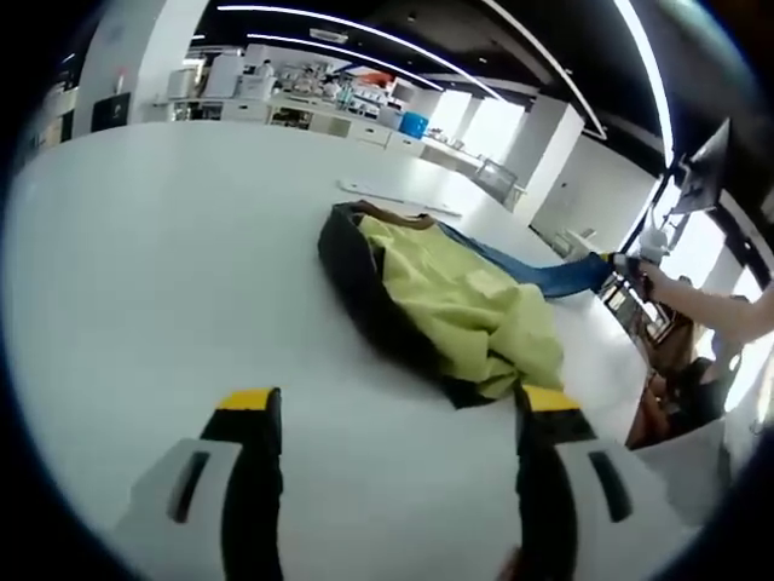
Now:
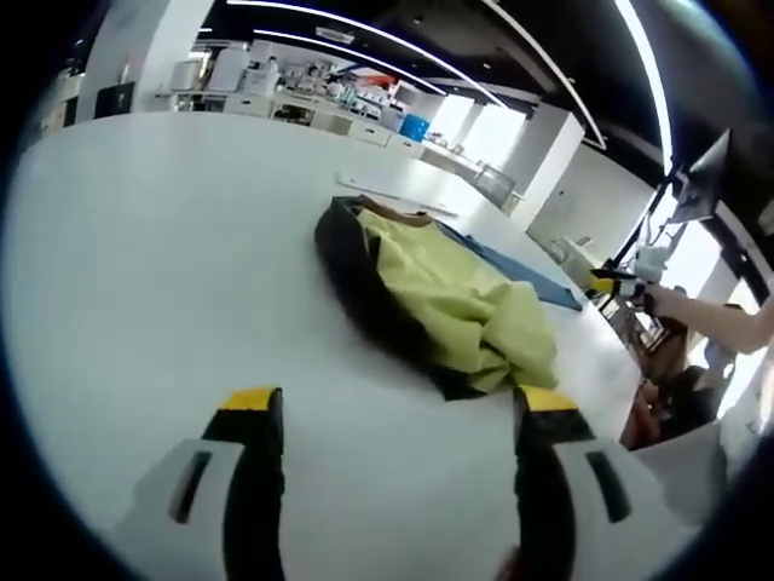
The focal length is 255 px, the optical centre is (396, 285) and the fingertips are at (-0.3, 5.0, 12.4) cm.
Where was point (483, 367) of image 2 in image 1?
[490, 375]
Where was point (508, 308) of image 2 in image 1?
[515, 314]
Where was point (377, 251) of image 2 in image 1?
[382, 261]
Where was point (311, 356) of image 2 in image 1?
[316, 367]
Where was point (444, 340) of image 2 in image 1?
[451, 351]
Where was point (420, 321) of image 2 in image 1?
[426, 332]
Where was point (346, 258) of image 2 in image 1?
[349, 268]
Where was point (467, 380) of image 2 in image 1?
[475, 388]
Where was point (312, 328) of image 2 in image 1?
[317, 339]
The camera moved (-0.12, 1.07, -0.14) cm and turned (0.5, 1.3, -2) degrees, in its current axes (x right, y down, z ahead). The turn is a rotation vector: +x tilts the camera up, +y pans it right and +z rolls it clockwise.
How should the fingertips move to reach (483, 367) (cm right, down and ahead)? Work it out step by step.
Match in image 1: (490, 375)
Lens distortion: too large to triangulate
Depth: about 19.5 cm
Right of the camera: about 7.2 cm
Down from the camera: about 6.8 cm
Offset = (right, down, depth) - fingertips = (7.2, 6.8, 19.5) - (-0.3, 5.0, 12.4) = (7.5, 1.8, 7.1) cm
Between the fingers? no
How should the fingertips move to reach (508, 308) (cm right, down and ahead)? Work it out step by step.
Match in image 1: (515, 314)
Lens distortion: too large to triangulate
Depth: about 22.2 cm
Right of the camera: about 10.5 cm
Down from the camera: about 2.1 cm
Offset = (right, down, depth) - fingertips = (10.5, 2.1, 22.2) - (-0.3, 5.0, 12.4) = (10.8, -2.9, 9.8) cm
Between the fingers? no
